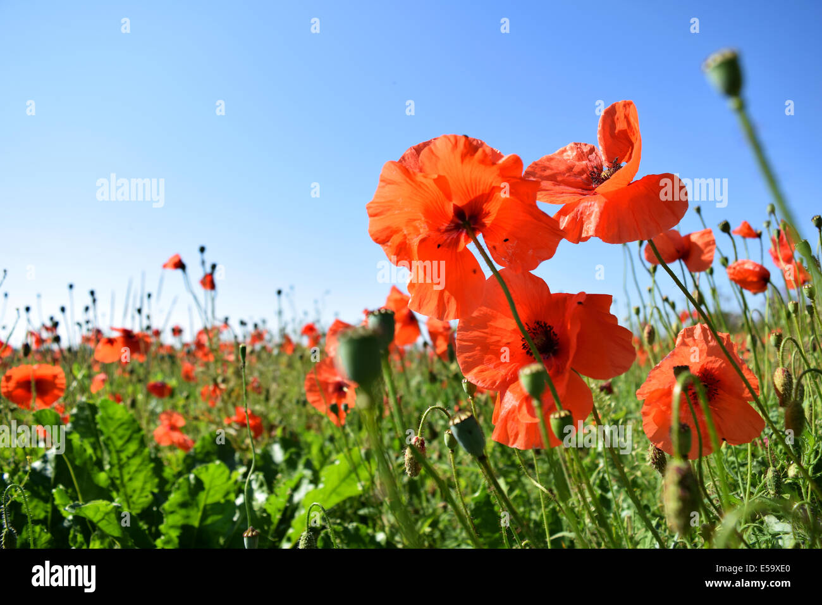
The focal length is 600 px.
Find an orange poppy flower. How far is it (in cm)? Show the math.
Location: (444, 218)
Edges: (369, 226), (553, 219)
Size in the image = √((553 - 369)² + (226 - 219)²) = 184 px
True size ≈ 7.3 cm
Distance = focal length × true size / size in the image = 600 × 7.3 / 184 = 23.8 cm
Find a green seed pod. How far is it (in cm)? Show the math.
Location: (680, 495)
Edges: (679, 460), (681, 535)
Size in the image = √((681 - 679)² + (535 - 460)²) = 75 px
True size ≈ 1.9 cm
Distance = focal length × true size / size in the image = 600 × 1.9 / 75 = 15.2 cm
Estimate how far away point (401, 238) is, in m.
0.243
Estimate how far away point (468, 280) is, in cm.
24.1
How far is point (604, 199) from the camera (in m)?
0.233
